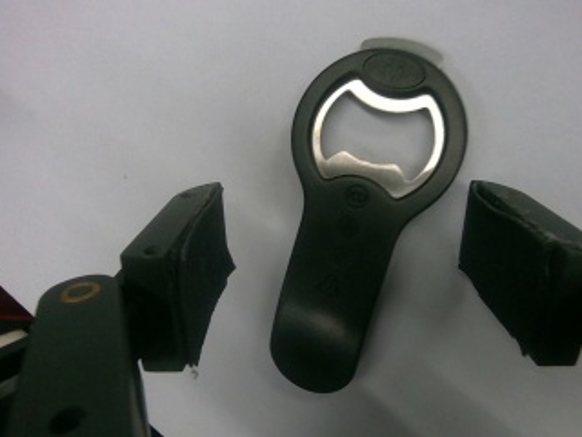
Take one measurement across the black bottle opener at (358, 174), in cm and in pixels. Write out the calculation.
Actual size ≈ 8.7 cm
Edges: (271, 347), (419, 56)
Size in pixels = √((419 - 271)² + (347 - 56)²) = 326 px
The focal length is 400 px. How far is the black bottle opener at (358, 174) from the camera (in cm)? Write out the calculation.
Depth = focal length · actual size / size in pixels = 400 · 8.7 / 326 = 10.7 cm
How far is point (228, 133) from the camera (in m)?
0.12
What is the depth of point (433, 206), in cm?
10.6
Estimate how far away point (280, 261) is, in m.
0.12
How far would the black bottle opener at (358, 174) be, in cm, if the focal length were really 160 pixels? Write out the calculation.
Depth = focal length · actual size / size in pixels = 160 · 8.7 / 326 = 4.3 cm
